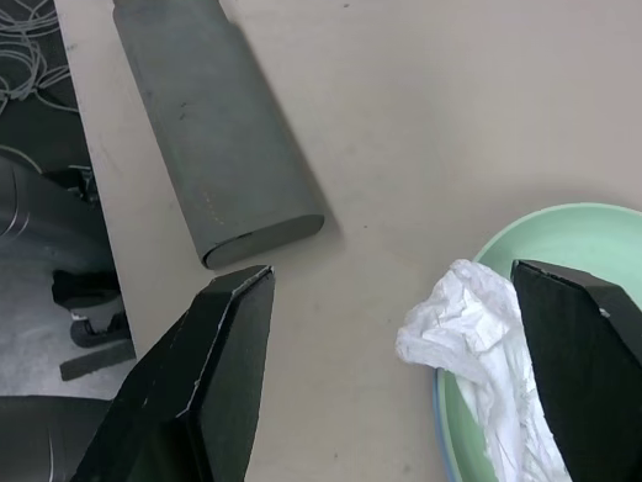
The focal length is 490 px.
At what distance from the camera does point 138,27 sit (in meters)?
0.257

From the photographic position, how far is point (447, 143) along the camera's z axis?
10.98 inches

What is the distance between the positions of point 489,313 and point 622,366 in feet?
0.383

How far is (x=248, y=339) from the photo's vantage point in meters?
0.084

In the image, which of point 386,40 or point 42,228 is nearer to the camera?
point 386,40

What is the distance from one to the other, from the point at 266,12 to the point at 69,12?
0.378ft

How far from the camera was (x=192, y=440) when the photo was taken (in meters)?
0.062

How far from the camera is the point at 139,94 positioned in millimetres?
246

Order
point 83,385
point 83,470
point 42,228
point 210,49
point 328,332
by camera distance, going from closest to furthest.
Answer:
1. point 83,470
2. point 328,332
3. point 210,49
4. point 42,228
5. point 83,385

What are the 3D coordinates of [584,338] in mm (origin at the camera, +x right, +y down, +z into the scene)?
(41, 15, 74)

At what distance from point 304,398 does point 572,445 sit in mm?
147

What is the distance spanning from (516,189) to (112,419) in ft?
0.843

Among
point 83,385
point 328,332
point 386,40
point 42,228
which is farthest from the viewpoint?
point 83,385

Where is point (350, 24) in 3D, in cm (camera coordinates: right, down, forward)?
(1.9, -14.0, 30.9)

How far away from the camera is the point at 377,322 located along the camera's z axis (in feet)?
0.756

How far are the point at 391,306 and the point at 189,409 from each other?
180 millimetres

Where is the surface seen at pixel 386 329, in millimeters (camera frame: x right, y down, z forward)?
(31, 42, 229)

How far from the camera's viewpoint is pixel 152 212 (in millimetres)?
240

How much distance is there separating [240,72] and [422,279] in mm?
143

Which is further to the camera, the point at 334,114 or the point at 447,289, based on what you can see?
the point at 334,114

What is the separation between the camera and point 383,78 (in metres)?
0.293

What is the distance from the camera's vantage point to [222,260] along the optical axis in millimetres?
225

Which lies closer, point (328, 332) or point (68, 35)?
point (328, 332)
